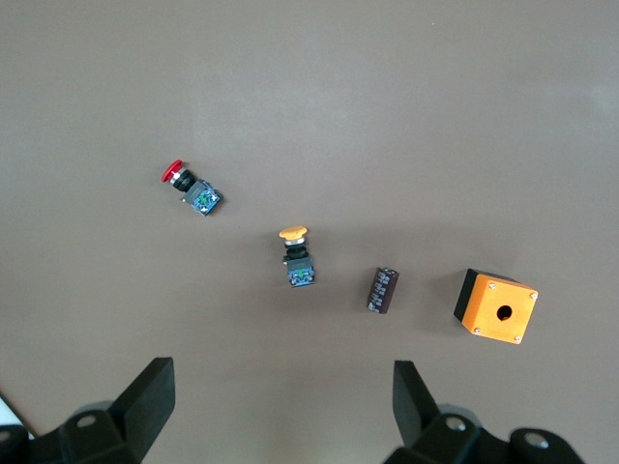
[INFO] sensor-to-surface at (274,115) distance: 0.507 m
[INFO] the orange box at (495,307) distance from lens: 0.498 m
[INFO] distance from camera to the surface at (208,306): 0.555 m
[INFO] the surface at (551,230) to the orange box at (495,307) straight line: 0.155 m
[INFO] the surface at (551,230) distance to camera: 0.544 m
